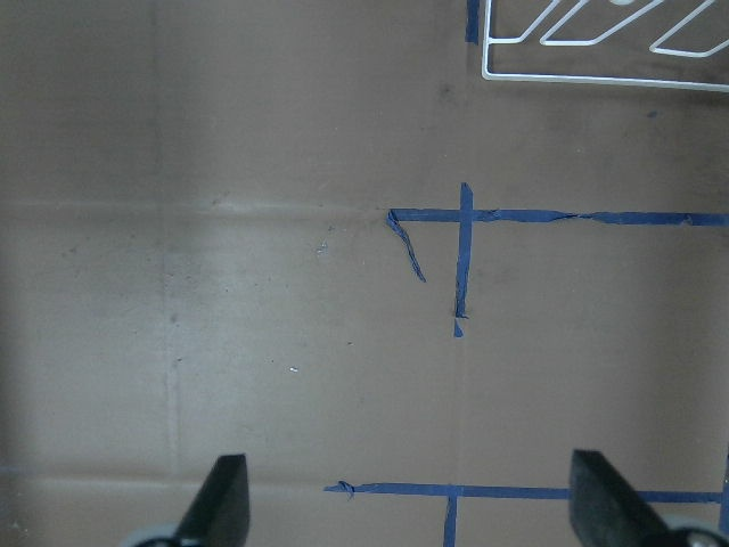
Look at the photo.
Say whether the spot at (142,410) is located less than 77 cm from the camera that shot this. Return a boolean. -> true
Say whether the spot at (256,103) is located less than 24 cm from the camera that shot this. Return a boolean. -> false
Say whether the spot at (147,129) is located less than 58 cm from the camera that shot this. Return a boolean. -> true
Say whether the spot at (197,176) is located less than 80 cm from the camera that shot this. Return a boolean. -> true
